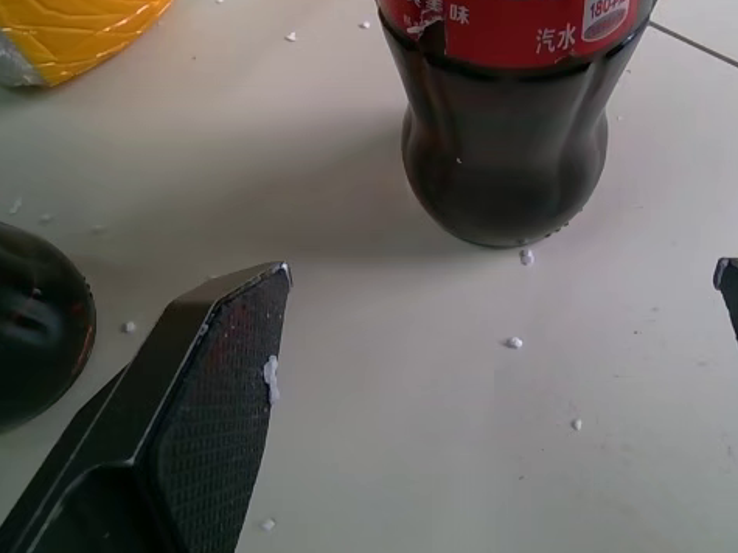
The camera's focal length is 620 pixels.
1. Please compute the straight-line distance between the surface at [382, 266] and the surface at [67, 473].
about 12.3 cm
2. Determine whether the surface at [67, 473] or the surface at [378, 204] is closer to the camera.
the surface at [67, 473]
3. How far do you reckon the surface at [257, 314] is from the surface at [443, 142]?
about 8.0 cm
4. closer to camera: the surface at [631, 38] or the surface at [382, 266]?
the surface at [631, 38]
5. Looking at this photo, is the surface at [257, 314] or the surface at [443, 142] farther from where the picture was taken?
the surface at [443, 142]
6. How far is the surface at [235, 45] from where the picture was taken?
about 22.1 cm
